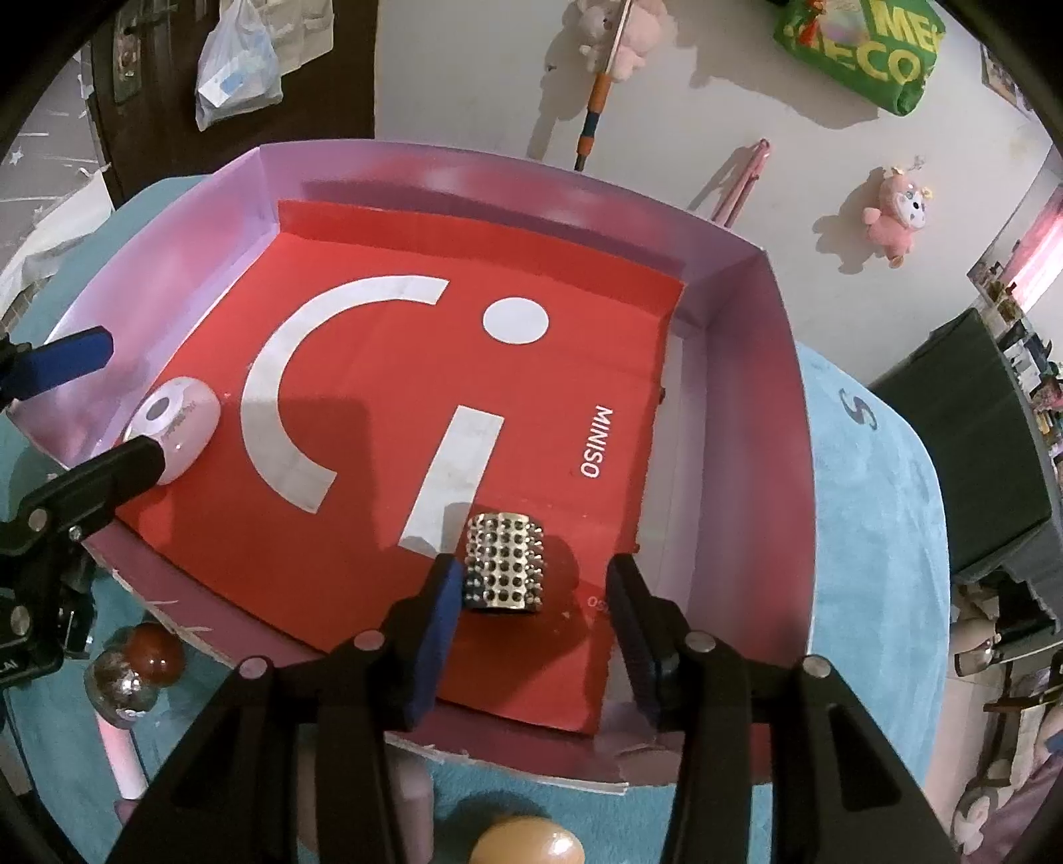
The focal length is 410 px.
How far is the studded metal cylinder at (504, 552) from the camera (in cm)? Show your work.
True size ~ 3.1 cm
Endpoints: (502, 611), (506, 513)
Size in pixels = sqrt((506 - 502)**2 + (611 - 513)**2) = 98 px
Distance = focal length * true size / size in pixels = 410 * 3.1 / 98 = 13.0 cm
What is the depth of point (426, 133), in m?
0.886
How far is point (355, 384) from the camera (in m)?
0.168
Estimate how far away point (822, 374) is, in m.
0.234
